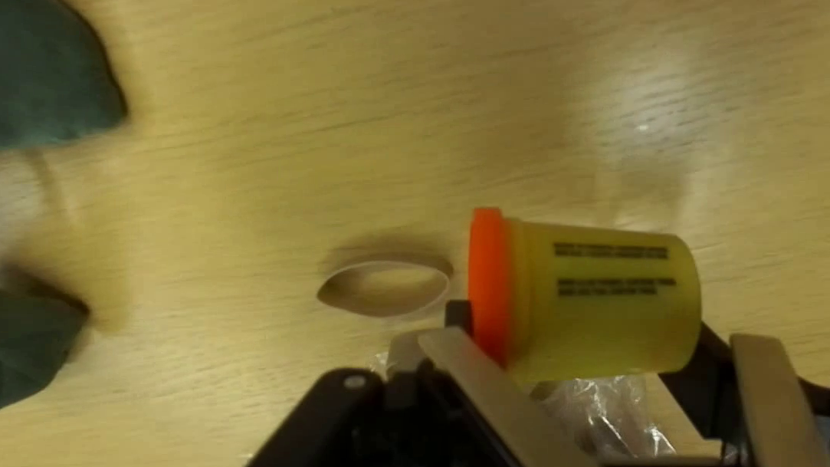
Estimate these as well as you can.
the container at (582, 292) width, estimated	3.8 cm
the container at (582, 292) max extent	5.9 cm
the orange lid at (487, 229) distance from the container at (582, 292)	2.7 cm
